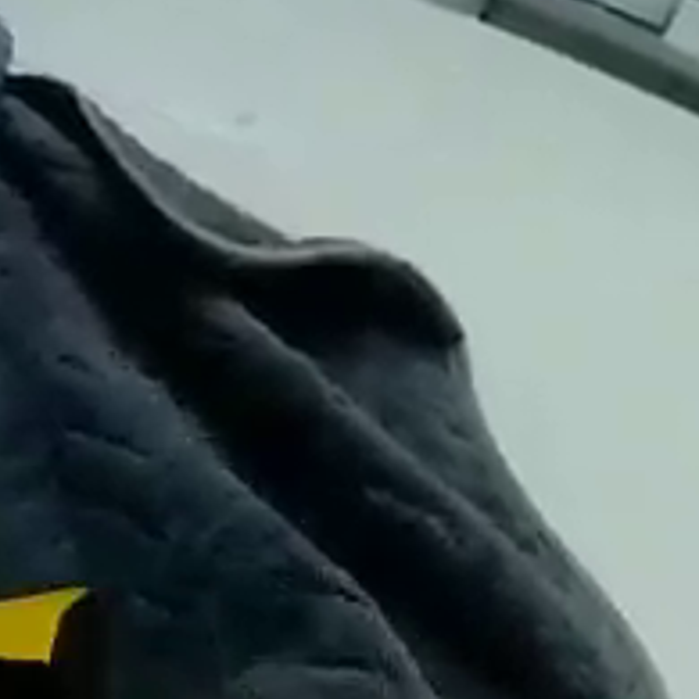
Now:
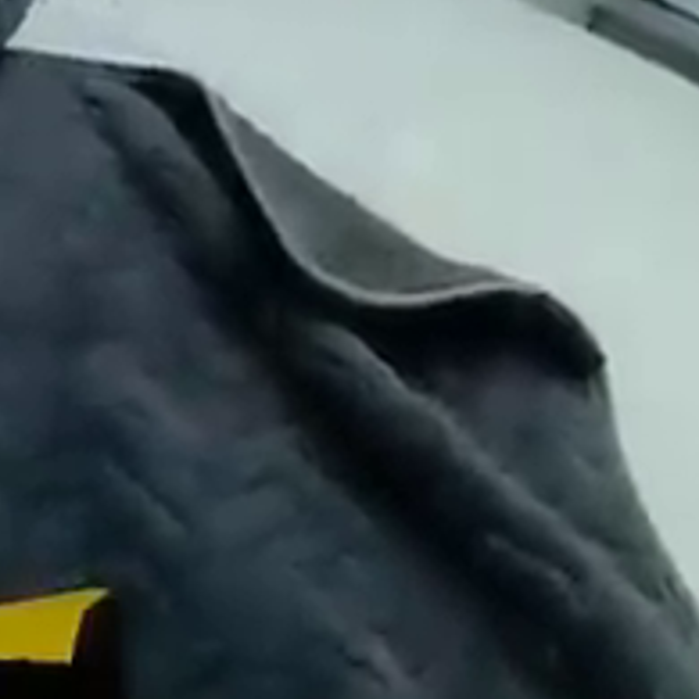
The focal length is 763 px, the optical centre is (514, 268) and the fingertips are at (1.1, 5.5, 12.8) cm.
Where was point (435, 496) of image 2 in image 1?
[319, 449]
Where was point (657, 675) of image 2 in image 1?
[538, 616]
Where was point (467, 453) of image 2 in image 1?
[342, 406]
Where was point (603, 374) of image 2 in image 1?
[462, 349]
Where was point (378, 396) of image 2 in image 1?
[262, 355]
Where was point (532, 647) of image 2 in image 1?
[413, 595]
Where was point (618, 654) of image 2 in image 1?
[499, 595]
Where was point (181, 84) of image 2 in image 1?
[54, 89]
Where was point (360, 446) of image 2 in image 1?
[254, 410]
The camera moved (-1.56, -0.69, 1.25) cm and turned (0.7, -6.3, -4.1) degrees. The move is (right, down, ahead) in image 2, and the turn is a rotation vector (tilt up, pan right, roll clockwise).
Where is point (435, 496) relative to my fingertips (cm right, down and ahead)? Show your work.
Match in image 1: (319, 449)
Lens distortion: too large to triangulate
Depth by eye ~ 18.6 cm
Right of the camera ~ -2.0 cm
Down from the camera ~ 5.8 cm
From the fingertips = (right, down, depth) - fingertips = (-2.0, 5.8, 18.6) - (1.1, 5.5, 12.8) = (-3.1, 0.3, 5.8) cm
Between the fingers? no
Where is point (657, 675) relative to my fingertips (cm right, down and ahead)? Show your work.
Match in image 1: (538, 616)
Lens distortion: too large to triangulate
Depth by eye ~ 16.0 cm
Right of the camera ~ 3.4 cm
Down from the camera ~ 9.6 cm
From the fingertips = (right, down, depth) - fingertips = (3.4, 9.6, 16.0) - (1.1, 5.5, 12.8) = (2.3, 4.1, 3.2) cm
Between the fingers? no
